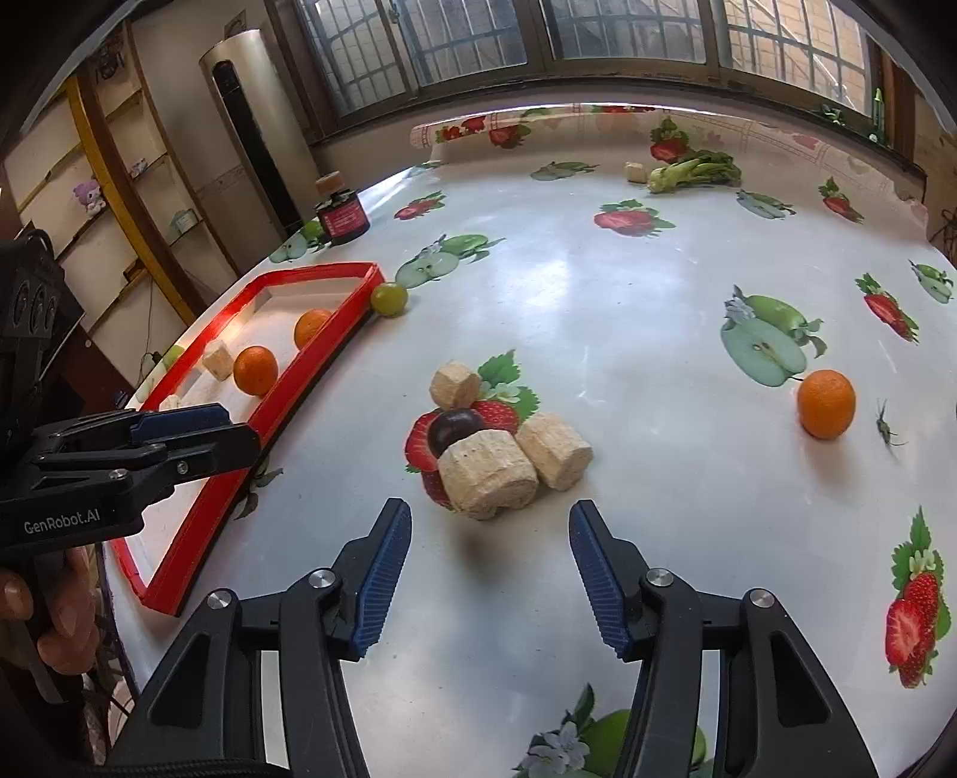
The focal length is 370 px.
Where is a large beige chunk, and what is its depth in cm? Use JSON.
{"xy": [556, 449], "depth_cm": 14.1}
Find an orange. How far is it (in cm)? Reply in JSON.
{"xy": [254, 368], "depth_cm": 22.1}
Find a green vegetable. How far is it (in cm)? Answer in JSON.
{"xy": [703, 166], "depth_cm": 30.7}
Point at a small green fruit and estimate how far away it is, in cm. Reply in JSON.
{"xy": [390, 298], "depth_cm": 25.3}
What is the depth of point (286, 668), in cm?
4.8
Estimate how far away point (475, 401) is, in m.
0.194
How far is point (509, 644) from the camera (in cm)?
11.9
